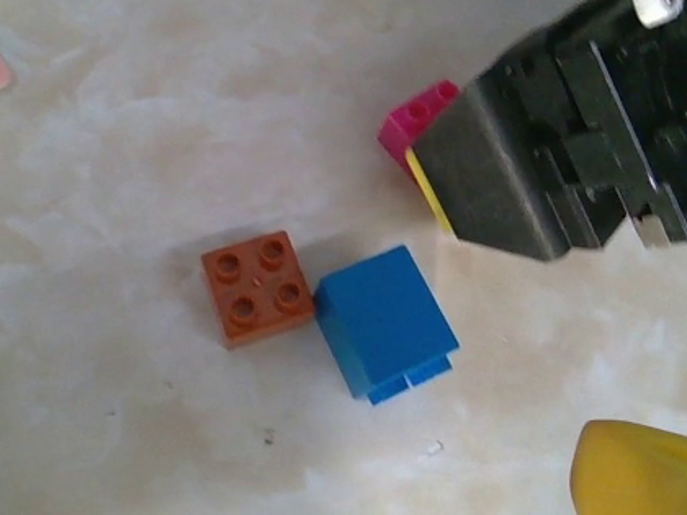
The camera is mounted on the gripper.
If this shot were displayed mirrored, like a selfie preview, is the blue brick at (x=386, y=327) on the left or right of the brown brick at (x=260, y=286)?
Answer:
left
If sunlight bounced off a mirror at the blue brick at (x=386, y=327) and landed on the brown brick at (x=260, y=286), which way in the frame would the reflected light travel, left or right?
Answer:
left
